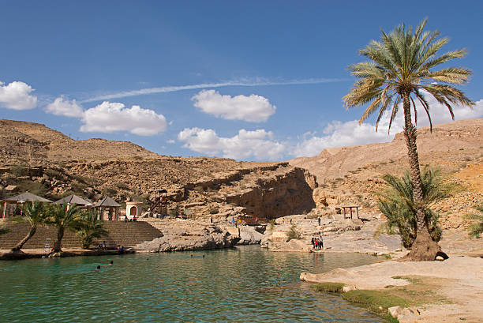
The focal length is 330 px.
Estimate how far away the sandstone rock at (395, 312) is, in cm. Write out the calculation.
Edges: (387, 309), (402, 309)
Real size ≈ 31.1 cm
Apparent size = 402 - 387 = 15 px
Depth = focal length · real size / apparent size = 330 · 31.1 / 15 = 684.2 cm
